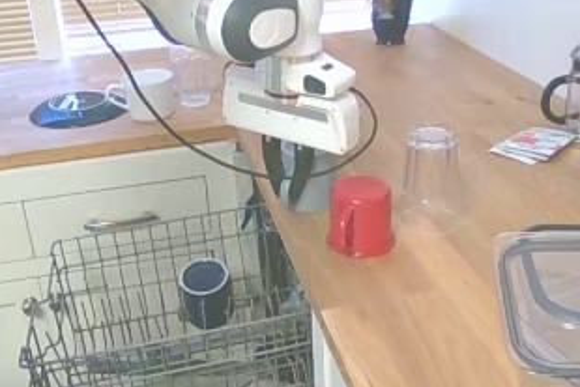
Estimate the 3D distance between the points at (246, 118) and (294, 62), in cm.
13.3
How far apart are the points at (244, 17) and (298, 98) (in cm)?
16.4
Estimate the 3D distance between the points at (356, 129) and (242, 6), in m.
0.231
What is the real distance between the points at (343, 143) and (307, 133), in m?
0.054
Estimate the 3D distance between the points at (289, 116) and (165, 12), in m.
0.209
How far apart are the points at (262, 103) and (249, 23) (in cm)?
18.4
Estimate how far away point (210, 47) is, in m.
0.848
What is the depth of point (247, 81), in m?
0.977
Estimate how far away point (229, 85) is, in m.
0.997
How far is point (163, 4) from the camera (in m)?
0.876
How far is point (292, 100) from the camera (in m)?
0.939
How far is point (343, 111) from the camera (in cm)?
90.6
